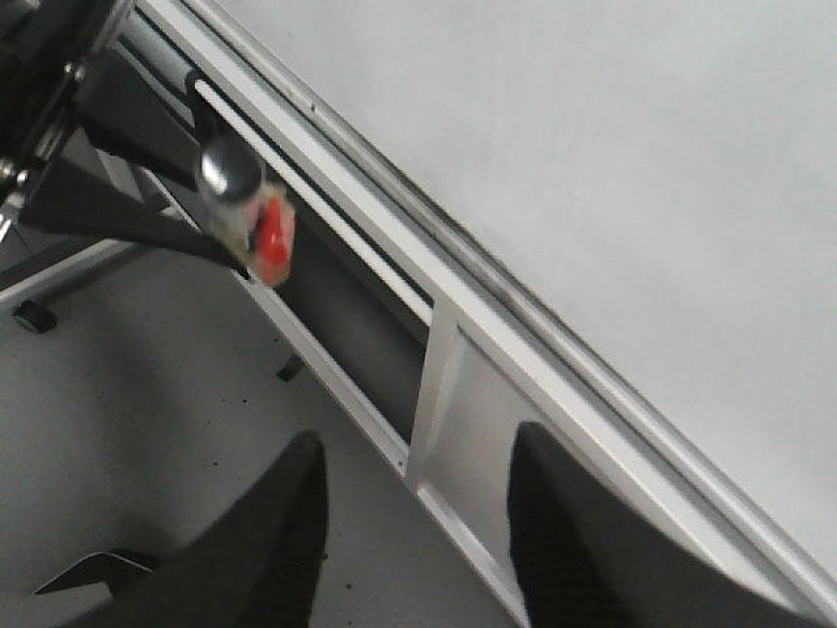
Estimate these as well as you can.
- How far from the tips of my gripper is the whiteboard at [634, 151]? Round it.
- 0.14 m
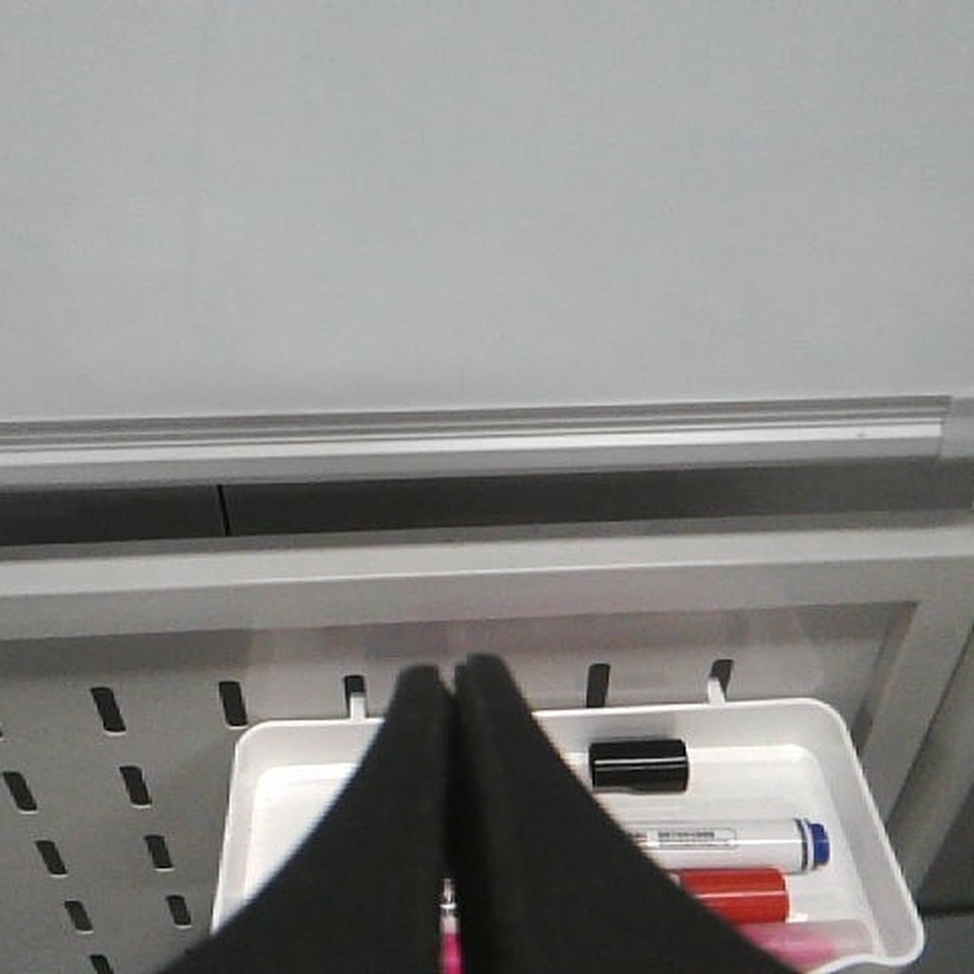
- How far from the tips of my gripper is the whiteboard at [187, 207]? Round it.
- 0.14 m
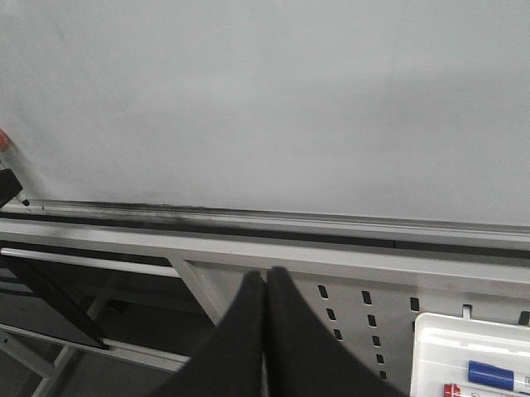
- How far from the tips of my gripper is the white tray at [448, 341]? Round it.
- 0.28 m
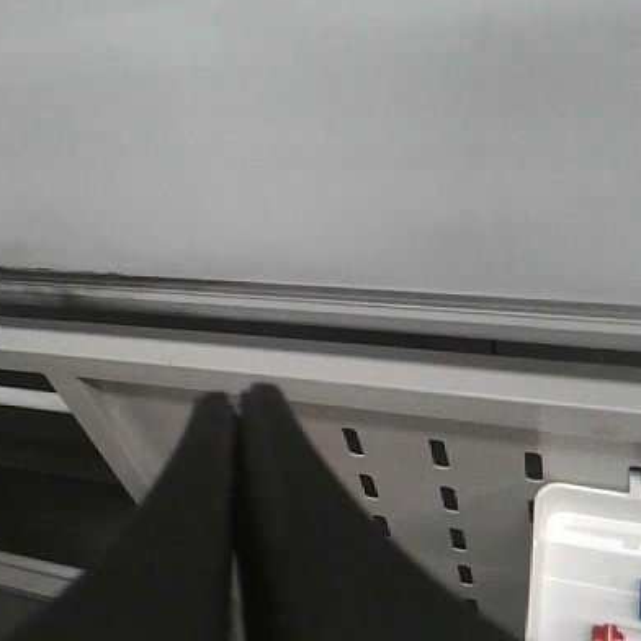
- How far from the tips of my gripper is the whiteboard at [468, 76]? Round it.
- 0.13 m
